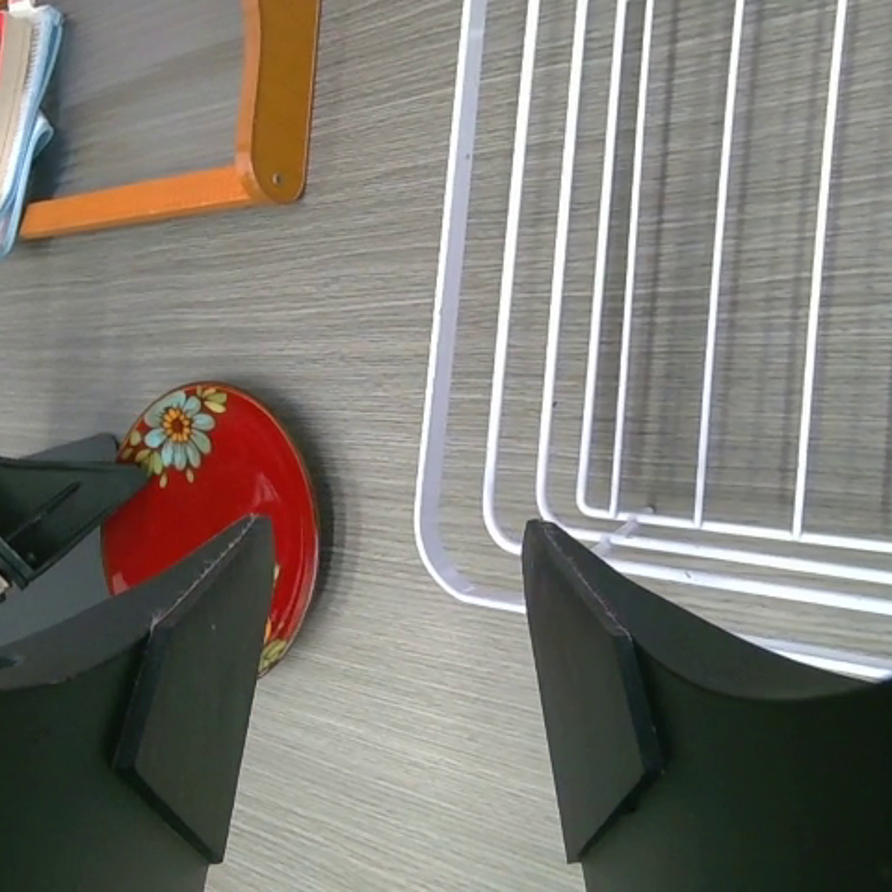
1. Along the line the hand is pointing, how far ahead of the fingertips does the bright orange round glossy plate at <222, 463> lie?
155 mm
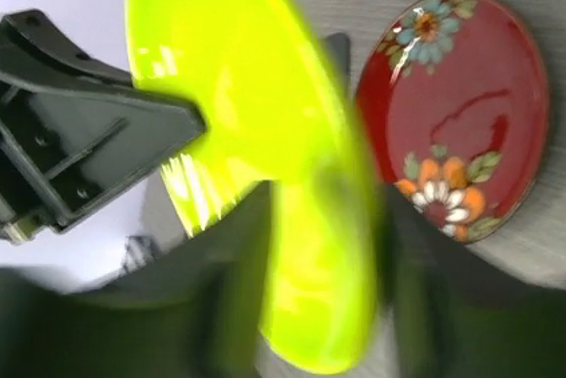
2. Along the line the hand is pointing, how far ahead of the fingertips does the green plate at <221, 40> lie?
64 mm
